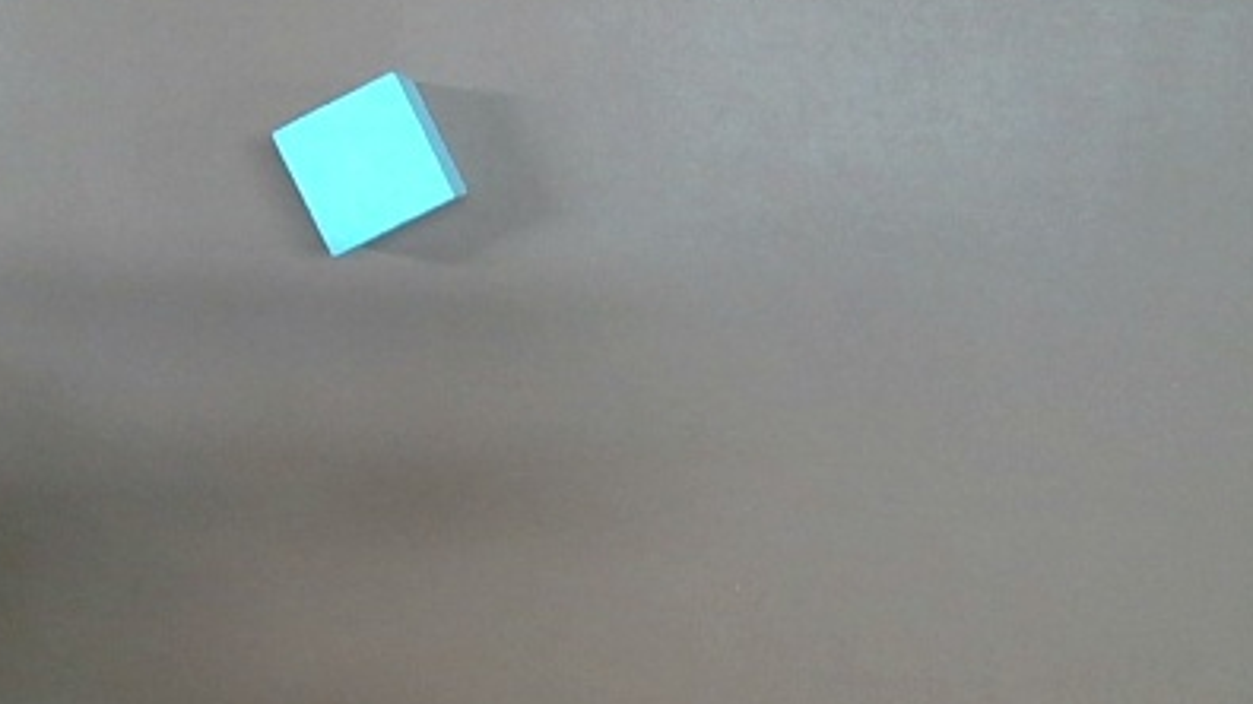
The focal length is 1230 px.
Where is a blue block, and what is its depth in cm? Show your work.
Location: (372, 166)
Opposite edges: (301, 196), (435, 129)
Size in pixels = sqrt((435 - 301)^2 + (196 - 129)^2) = 150 px
Physical size: about 6.3 cm
Distance from the camera = focal length * physical size / size in pixels = 1230 * 6.3 / 150 = 51.7 cm
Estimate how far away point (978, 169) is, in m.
0.57
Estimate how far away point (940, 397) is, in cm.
58.2
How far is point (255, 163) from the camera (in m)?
0.58
